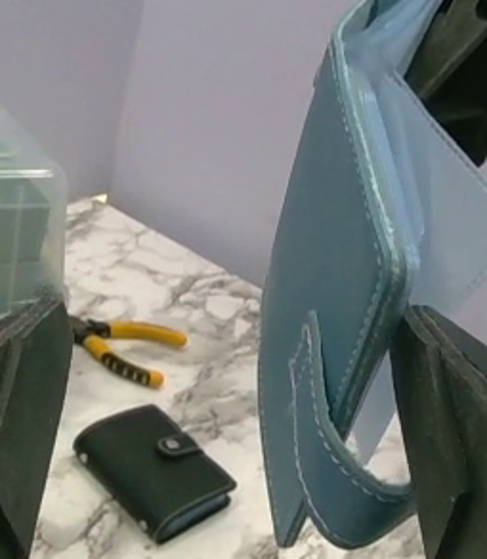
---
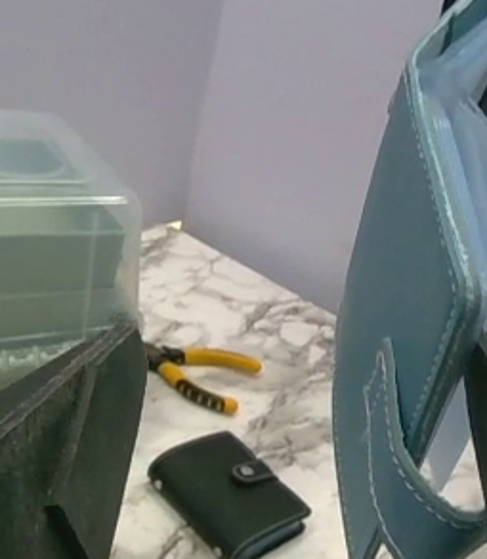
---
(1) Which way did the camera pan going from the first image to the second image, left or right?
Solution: Left
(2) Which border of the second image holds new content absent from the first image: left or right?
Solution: Left
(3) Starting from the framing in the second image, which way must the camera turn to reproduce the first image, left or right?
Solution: Right
